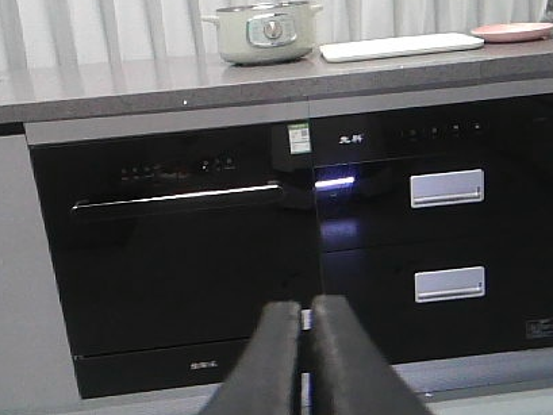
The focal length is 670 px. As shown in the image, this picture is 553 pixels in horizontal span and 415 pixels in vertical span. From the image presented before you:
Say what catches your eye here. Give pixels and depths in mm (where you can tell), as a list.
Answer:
- pink plate [514, 31]: 1588 mm
- tray [403, 46]: 1648 mm
- green pot [267, 31]: 1544 mm
- bench [87, 88]

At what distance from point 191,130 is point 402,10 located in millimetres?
894

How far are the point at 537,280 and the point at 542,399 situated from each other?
29.0 cm

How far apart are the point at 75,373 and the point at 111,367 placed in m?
0.085

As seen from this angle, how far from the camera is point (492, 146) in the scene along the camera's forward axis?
144.8cm

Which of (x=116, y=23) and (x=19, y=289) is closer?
(x=19, y=289)

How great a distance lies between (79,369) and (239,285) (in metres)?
0.427

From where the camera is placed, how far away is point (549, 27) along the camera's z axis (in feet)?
5.131

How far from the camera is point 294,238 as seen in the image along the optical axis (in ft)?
4.936

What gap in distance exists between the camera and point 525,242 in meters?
1.530

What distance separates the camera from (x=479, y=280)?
1.560 metres

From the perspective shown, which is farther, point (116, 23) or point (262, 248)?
point (116, 23)

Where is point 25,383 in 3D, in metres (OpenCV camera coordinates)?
(-0.582, 0.406, 1.607)

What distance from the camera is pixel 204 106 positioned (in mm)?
1394

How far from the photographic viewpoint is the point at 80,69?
1848mm

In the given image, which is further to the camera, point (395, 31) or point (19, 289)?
point (395, 31)

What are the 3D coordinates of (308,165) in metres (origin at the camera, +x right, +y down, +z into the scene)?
(0.071, -0.092, 1.449)

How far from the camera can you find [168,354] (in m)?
1.594
